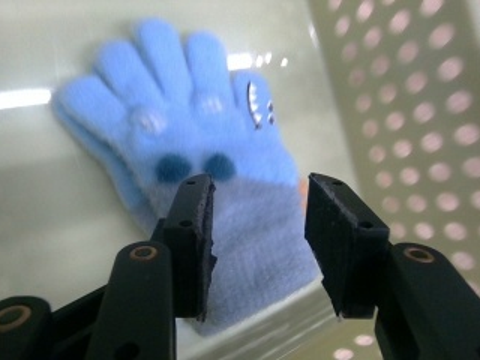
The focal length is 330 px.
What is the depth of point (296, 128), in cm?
19.0
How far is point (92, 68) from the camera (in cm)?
14.7
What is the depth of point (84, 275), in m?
0.14
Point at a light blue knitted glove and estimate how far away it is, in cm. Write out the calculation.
Location: (215, 150)
Opposite edges: (123, 41), (288, 295)
Size in pixels = √((288 − 123)² + (295 − 41)²) = 303 px
Actual size ≈ 12.6 cm
Distance from the camera = focal length × actual size ÷ size in pixels = 330 × 12.6 ÷ 303 = 13.7 cm
